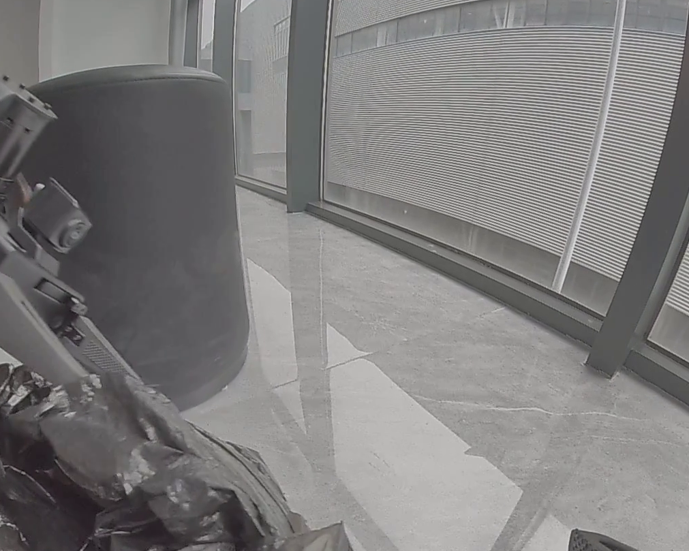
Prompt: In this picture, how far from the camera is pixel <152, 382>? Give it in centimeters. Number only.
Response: 44.1

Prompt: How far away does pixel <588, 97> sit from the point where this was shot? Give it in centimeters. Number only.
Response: 63.1

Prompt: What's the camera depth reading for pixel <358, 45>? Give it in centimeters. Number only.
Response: 129.9

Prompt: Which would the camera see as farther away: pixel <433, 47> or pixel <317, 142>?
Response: pixel <317, 142>

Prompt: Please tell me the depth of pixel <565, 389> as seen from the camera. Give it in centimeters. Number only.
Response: 52.4

